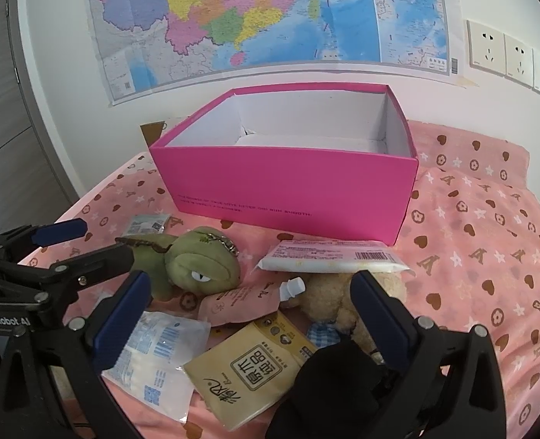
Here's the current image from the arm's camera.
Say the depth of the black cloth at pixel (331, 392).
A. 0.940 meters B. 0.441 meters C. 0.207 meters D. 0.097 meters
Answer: D
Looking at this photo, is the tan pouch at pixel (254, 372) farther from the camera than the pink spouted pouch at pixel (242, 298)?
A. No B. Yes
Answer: A
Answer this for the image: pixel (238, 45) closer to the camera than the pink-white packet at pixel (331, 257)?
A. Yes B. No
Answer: B
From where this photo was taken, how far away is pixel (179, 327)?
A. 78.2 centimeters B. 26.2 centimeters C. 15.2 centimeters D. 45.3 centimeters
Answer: C
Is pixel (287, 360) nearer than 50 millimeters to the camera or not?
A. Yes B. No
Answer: B
